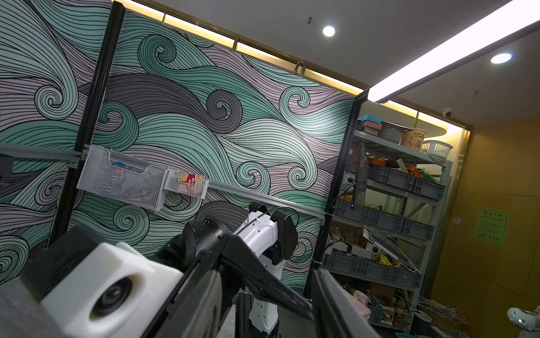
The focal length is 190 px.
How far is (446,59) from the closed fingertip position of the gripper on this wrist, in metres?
0.632

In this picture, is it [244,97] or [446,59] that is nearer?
[446,59]

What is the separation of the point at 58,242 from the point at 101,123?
85.4cm

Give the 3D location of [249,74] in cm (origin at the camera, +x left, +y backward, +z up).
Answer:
(7.5, -80.9, 39.1)

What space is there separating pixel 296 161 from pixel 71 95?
2.784 ft

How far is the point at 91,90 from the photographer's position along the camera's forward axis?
27.72 inches

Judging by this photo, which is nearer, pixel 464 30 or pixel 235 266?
pixel 235 266

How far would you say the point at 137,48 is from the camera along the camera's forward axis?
29.23 inches

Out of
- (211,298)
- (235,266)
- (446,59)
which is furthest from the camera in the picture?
(446,59)

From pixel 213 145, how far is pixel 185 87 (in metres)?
0.245

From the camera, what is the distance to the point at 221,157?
2.653 feet

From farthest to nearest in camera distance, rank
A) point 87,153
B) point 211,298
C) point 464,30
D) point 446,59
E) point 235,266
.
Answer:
point 87,153 → point 446,59 → point 464,30 → point 235,266 → point 211,298

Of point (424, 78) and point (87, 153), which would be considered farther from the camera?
point (87, 153)

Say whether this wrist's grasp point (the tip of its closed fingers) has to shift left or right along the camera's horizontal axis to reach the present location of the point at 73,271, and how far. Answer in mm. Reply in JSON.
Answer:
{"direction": "left", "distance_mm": 94}

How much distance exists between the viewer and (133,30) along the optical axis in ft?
2.418

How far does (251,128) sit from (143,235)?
1.989 feet

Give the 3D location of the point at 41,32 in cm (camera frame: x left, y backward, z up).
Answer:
(61.1, -51.3, 35.5)

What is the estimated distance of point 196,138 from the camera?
0.791 meters

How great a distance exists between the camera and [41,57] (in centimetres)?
52.9

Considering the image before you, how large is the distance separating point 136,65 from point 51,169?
453mm

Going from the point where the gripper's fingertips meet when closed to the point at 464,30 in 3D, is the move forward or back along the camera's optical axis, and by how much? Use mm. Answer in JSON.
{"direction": "forward", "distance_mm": 312}

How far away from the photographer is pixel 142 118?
75.8 cm

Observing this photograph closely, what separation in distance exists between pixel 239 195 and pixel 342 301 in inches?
30.31

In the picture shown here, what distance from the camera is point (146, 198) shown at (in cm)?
69.0

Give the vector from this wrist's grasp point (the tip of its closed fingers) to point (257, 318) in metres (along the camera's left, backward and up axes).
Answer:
(0.027, -0.447, -0.340)

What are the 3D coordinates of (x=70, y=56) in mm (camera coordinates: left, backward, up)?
(625, -604, 346)

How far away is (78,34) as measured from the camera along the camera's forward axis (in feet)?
1.996
